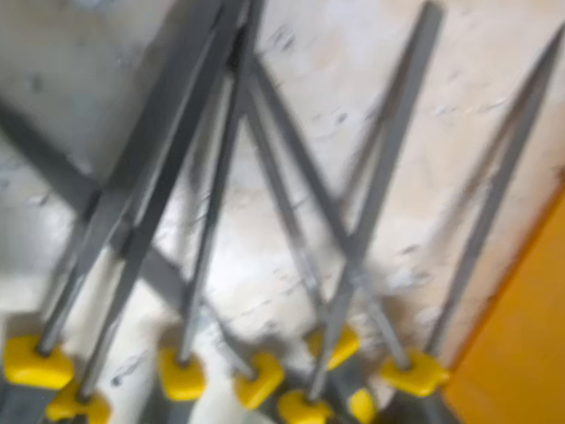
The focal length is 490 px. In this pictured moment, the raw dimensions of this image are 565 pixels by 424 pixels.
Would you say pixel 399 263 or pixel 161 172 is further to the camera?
pixel 399 263

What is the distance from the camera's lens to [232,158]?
0.415 feet

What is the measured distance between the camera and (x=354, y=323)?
0.614 ft

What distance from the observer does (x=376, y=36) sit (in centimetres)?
13.8

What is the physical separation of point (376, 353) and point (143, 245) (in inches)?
4.47

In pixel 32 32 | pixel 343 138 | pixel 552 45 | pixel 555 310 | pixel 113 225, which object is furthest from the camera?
pixel 555 310

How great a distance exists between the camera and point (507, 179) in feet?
0.61

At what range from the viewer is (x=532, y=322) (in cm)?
20.8

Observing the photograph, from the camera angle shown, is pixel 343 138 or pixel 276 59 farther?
pixel 343 138

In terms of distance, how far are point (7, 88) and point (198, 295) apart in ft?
0.23

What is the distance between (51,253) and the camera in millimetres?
115

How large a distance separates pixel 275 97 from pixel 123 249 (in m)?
0.05

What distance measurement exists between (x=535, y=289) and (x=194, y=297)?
0.467ft

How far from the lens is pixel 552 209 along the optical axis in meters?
0.22

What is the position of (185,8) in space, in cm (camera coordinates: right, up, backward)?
(-2.3, 4.4, -10.7)

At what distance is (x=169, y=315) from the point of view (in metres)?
0.14

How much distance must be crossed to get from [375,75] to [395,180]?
1.44 inches

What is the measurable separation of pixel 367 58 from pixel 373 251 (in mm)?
64

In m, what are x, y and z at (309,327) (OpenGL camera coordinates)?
(0.007, -0.036, -0.176)

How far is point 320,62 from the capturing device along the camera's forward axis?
0.13m

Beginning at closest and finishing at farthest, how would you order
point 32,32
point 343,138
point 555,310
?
1. point 32,32
2. point 343,138
3. point 555,310

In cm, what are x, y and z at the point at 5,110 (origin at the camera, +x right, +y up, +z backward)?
(-5.9, 2.0, -9.6)

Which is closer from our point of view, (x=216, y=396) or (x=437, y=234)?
(x=216, y=396)
